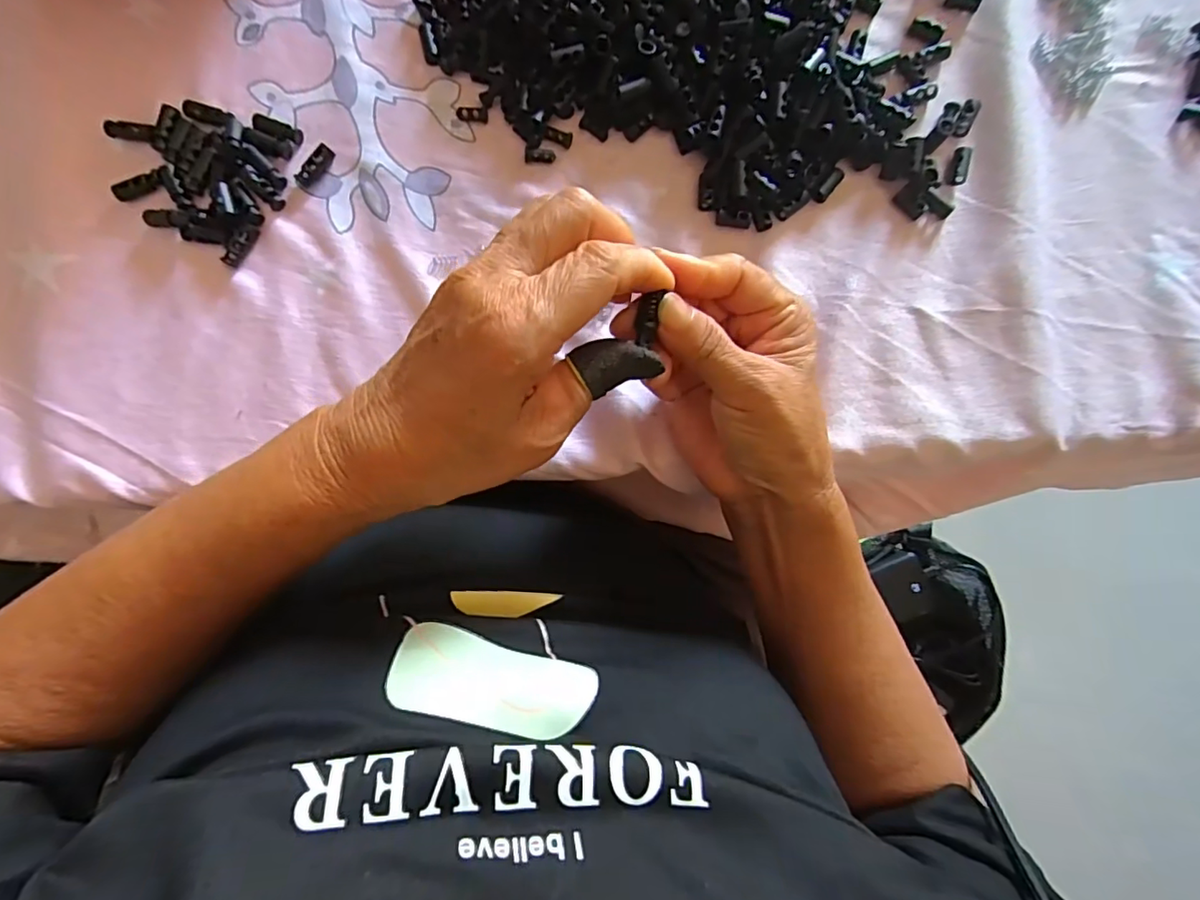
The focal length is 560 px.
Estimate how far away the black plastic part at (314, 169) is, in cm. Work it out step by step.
Endpoints: (330, 148), (298, 187)
True span ≈ 2.7 cm
Span in pixels = √((330 - 298)² + (187 - 148)²) = 50 px
Distance = focal length × true span / span in pixels = 560 × 2.7 / 50 = 30.2 cm
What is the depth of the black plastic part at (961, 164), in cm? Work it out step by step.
Endpoints: (962, 146), (954, 186)
True span ≈ 2.3 cm
Span in pixels = √((962 - 954)² + (186 - 146)²) = 41 px
Distance = focal length × true span / span in pixels = 560 × 2.3 / 41 = 31.4 cm
